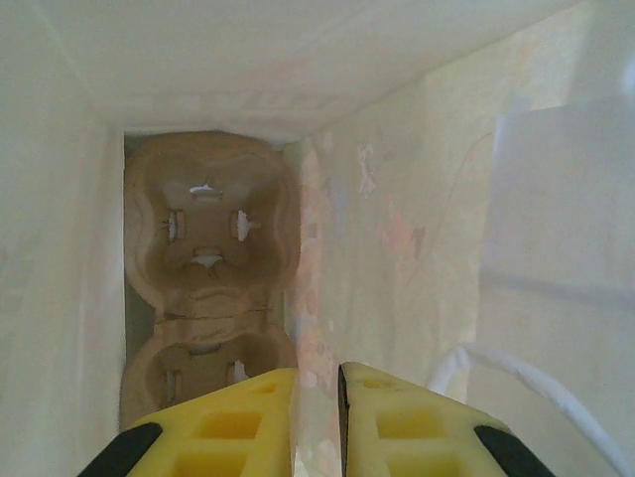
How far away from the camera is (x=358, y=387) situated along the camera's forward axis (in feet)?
0.252

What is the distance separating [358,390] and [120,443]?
4.2 cm

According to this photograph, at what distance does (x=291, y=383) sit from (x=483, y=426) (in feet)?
0.122

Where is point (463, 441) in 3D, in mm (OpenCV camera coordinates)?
(23, 30, 58)

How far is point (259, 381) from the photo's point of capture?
82 mm

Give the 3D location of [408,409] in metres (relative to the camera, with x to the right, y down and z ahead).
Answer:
(0.017, 0.031, 0.070)

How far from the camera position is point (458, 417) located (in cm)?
6.5

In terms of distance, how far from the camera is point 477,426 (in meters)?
0.062

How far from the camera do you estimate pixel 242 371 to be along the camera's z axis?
0.282 m

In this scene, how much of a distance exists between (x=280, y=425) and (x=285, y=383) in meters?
0.014

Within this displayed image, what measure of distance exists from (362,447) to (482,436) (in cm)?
1.9

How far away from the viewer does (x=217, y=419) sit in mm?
71

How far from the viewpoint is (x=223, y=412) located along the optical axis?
7.1 centimetres

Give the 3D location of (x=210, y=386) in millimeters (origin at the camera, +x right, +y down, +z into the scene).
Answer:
(-73, 104, 277)

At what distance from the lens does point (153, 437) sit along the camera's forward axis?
0.060m

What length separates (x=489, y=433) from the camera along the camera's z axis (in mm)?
60
